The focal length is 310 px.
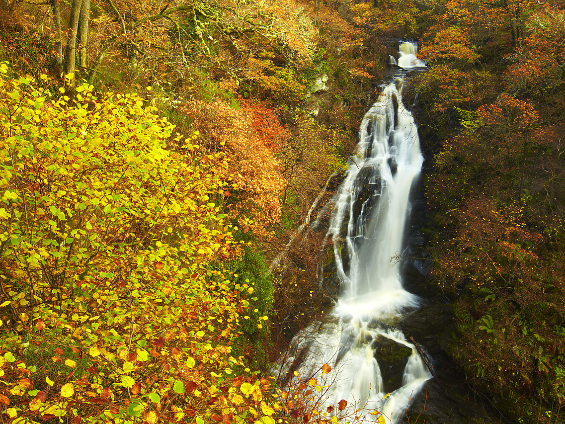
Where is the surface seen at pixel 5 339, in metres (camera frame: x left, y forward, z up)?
(3.09, 3.37, -1.42)

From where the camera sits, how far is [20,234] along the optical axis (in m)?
3.09

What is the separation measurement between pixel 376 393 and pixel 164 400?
7848 mm

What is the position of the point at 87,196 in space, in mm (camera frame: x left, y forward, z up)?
(2336, 3655, 184)

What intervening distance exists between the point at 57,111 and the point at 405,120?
17.8 metres

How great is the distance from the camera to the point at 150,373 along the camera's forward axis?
3.36 metres

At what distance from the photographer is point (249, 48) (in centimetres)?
1430

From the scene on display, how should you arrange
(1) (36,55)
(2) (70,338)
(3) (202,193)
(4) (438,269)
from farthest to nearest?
(4) (438,269) > (1) (36,55) > (3) (202,193) > (2) (70,338)

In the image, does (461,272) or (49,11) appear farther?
(461,272)

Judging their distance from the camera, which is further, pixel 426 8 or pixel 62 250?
pixel 426 8

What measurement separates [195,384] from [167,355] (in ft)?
2.64

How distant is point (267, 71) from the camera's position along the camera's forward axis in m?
16.0

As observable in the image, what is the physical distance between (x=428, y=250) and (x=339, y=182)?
5219 mm

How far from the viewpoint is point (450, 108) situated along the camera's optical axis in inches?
671

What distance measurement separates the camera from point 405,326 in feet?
36.3

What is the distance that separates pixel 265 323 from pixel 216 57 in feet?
32.8

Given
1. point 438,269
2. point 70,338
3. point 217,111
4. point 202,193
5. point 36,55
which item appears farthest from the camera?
point 438,269

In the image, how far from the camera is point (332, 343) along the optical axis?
10.4 meters

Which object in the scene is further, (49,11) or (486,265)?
(486,265)

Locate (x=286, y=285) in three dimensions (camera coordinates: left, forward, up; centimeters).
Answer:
(-15, 1143, -268)

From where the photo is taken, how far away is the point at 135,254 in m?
3.96

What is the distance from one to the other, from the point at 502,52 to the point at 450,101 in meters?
4.89

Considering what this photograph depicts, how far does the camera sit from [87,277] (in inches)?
142
